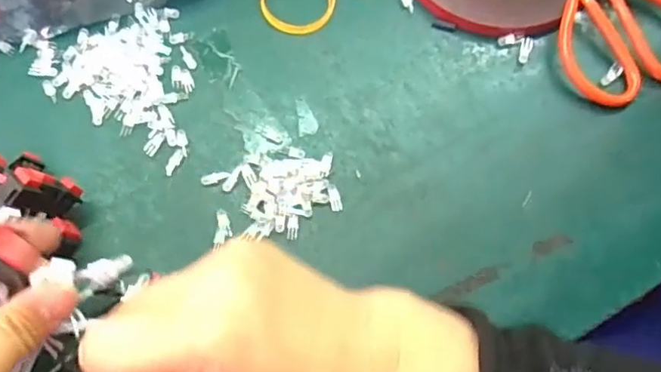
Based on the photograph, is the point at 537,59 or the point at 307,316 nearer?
the point at 307,316

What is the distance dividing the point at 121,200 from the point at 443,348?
0.190 m

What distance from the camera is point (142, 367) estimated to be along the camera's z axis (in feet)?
0.639

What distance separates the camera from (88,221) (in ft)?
1.036

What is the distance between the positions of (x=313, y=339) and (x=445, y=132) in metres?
0.173

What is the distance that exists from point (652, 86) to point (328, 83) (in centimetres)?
19.1

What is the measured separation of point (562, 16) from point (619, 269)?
0.497 feet

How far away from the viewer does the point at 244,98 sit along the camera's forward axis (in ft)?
1.135

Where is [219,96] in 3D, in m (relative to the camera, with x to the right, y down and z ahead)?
(-0.065, -0.052, 0.345)

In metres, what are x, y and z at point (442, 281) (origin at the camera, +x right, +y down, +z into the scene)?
(0.057, 0.049, 0.308)

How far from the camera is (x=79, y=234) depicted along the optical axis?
11.85 inches

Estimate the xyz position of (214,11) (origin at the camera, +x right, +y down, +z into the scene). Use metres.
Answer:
(-0.072, -0.108, 0.367)

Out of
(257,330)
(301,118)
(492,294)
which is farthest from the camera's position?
(301,118)

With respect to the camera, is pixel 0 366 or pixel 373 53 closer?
pixel 0 366

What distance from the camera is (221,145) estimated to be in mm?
332

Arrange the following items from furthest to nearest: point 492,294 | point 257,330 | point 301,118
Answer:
point 301,118
point 492,294
point 257,330

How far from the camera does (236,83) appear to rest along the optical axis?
349 mm

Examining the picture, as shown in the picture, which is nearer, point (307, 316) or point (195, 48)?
point (307, 316)

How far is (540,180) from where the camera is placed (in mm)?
341

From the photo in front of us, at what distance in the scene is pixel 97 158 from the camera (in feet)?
1.073

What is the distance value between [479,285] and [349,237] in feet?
0.235

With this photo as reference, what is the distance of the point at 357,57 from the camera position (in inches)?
14.21

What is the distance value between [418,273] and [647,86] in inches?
7.25
